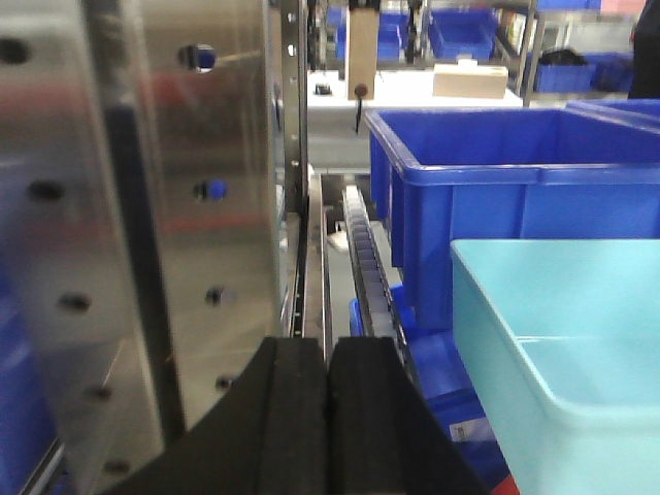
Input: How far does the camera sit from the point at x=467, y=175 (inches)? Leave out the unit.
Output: 17.6
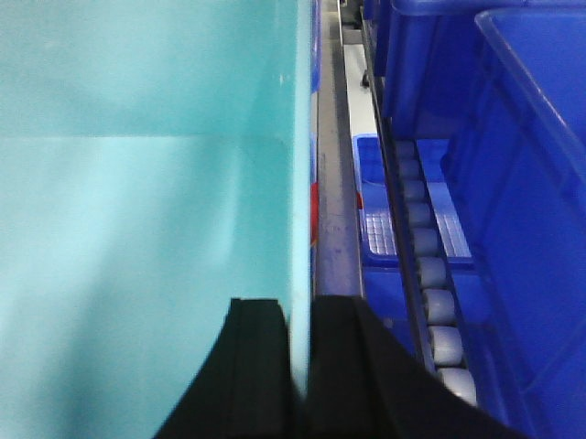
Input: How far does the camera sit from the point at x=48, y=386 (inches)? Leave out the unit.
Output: 7.2
